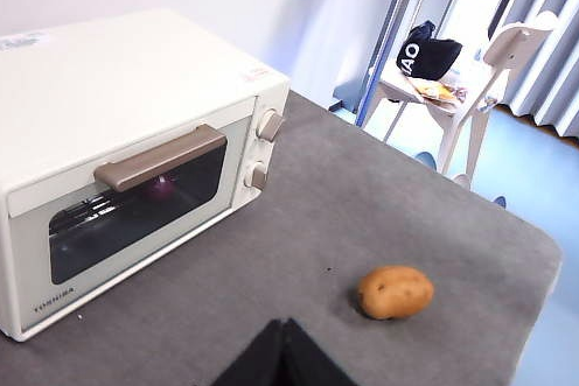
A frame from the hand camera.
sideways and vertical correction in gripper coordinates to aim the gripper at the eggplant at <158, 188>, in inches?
Left 4.9 inches; down 3.0 inches.
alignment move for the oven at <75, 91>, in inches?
Left 7.4 inches; up 0.8 inches.
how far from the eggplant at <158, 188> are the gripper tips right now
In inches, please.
17.1 inches.
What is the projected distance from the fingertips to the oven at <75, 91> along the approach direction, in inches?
15.4 inches.
